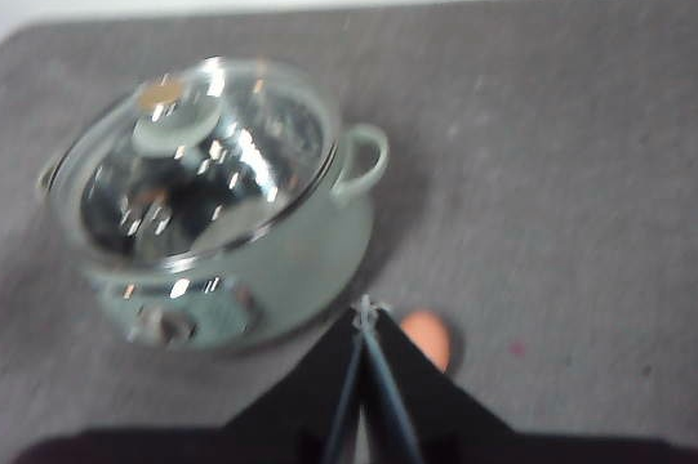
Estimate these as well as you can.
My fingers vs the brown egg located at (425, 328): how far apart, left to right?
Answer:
41mm to the right
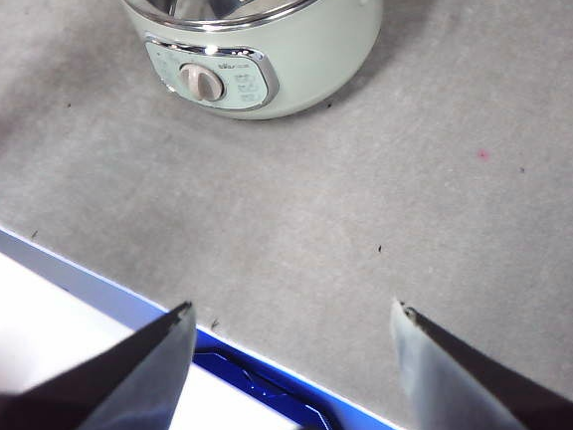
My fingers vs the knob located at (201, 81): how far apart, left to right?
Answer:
86mm to the left
